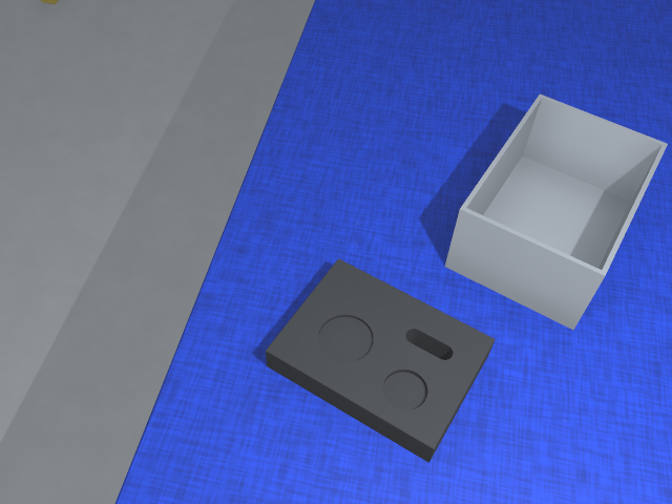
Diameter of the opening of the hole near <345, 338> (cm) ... 4
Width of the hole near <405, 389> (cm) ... 3
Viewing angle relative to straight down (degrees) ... 38
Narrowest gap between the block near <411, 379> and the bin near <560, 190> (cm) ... 6
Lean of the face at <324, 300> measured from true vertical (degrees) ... 90
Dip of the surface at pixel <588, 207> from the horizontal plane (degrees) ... 0
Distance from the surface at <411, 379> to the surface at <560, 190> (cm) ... 27
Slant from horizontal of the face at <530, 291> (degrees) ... 90
